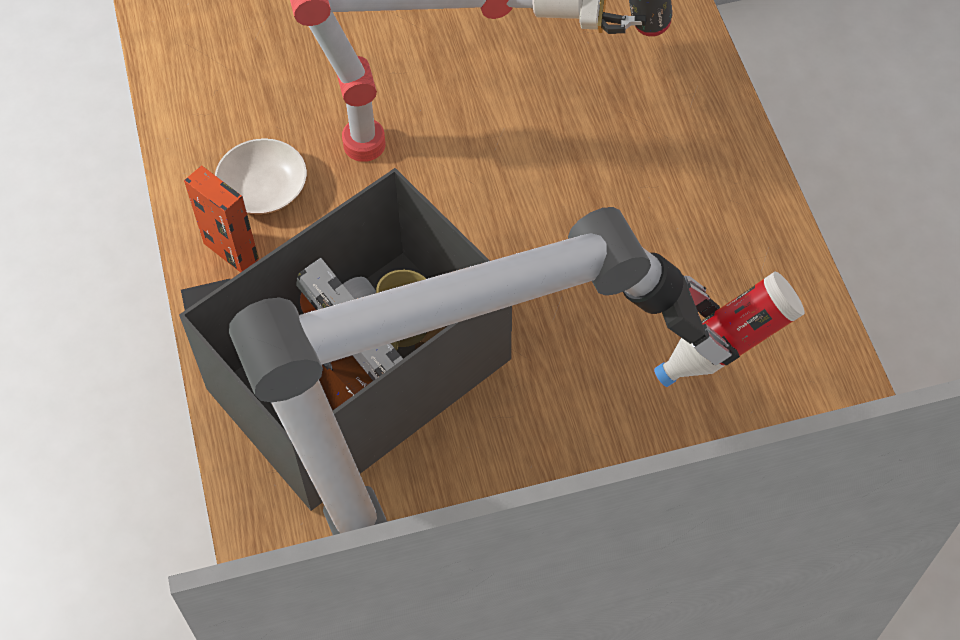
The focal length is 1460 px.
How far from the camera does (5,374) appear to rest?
2958 millimetres

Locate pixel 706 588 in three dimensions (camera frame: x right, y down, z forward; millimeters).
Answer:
(315, 374, 2037)

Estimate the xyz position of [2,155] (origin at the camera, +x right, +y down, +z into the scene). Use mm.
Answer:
(-1056, -364, 3237)

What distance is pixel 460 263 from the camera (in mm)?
2131

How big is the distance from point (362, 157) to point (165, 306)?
0.826m

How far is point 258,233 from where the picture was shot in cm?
233.7

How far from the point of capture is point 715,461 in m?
1.647

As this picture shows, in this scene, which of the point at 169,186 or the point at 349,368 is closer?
the point at 349,368

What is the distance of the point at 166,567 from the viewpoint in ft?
9.010

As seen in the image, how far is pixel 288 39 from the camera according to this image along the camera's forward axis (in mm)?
2541

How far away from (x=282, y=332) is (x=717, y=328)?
660 millimetres

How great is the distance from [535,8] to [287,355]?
3.487 ft

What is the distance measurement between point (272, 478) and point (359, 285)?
12.33 inches

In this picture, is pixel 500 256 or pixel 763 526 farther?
pixel 500 256

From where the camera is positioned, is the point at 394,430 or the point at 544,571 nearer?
the point at 544,571

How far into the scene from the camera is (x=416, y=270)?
229.5cm

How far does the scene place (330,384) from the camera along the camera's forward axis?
2082 mm
